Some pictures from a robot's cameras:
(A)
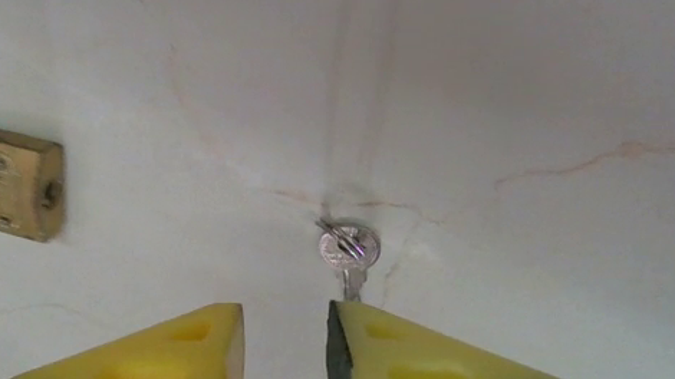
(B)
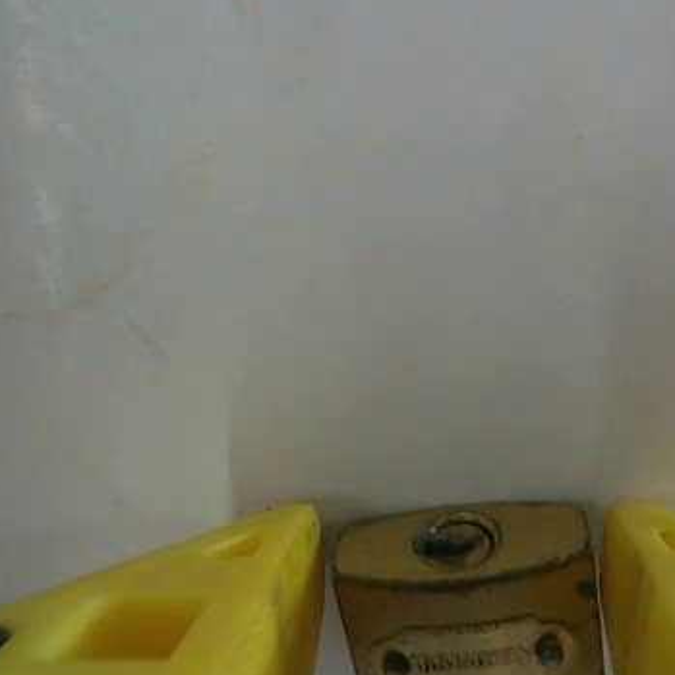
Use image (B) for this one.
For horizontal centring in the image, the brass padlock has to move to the left.
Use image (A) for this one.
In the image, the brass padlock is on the left.
